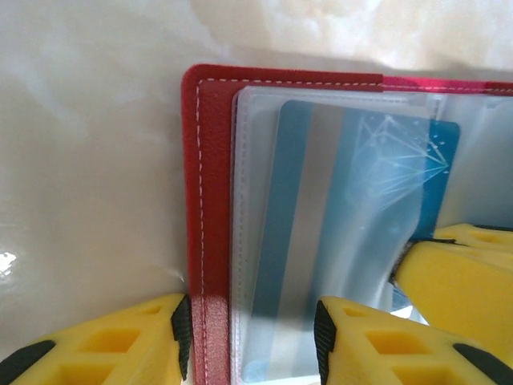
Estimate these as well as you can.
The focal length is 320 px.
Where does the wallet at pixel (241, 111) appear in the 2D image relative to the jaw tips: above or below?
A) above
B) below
A
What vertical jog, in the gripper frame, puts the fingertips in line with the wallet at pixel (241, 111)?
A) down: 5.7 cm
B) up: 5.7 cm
B
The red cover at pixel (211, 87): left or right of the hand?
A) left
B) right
A
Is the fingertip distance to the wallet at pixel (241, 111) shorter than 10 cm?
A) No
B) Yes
B
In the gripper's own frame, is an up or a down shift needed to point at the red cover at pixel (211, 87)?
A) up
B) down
A
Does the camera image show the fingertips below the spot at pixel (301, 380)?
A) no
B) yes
A
